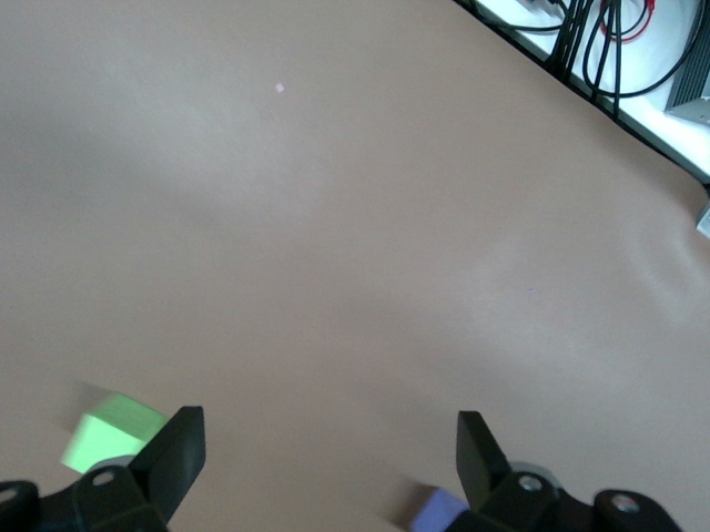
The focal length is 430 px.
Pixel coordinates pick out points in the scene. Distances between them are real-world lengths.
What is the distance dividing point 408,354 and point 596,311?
22.8 cm

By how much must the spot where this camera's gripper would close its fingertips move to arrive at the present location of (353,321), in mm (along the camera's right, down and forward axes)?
(4, -4, 327)

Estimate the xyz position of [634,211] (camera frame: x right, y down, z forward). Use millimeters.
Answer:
(321, -70, 497)

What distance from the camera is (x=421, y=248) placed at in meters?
0.488

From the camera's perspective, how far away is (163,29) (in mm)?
451

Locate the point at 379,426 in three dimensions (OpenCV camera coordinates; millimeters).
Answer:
(25, 183, 504)

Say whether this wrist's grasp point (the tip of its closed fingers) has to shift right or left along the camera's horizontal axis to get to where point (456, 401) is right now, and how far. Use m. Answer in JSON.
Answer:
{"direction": "right", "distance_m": 0.126}

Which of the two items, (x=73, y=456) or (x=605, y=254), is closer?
(x=73, y=456)

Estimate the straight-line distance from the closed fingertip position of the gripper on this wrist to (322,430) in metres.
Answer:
0.361

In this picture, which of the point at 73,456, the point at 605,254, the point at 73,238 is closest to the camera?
the point at 73,456

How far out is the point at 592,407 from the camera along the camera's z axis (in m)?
0.517

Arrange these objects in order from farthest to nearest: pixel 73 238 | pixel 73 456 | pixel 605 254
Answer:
pixel 605 254
pixel 73 238
pixel 73 456

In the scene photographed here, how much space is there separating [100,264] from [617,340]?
60.2 cm

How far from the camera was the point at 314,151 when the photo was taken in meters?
0.471

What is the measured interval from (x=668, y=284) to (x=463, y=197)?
0.887 feet

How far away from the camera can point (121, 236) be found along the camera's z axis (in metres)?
0.469

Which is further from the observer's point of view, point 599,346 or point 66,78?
point 599,346

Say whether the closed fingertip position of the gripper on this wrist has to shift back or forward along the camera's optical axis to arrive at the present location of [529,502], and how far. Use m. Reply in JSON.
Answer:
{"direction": "back", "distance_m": 0.067}

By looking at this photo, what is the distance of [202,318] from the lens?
0.482m

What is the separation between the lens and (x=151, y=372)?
48.4 cm

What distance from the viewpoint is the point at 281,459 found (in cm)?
50.2

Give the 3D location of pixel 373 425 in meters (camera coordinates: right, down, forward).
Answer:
(0.017, 0.181, 0.504)

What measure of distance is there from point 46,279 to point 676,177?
0.724m

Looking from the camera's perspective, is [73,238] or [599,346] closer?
[73,238]

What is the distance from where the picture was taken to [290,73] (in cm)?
46.2

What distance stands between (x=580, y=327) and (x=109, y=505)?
1.711 feet
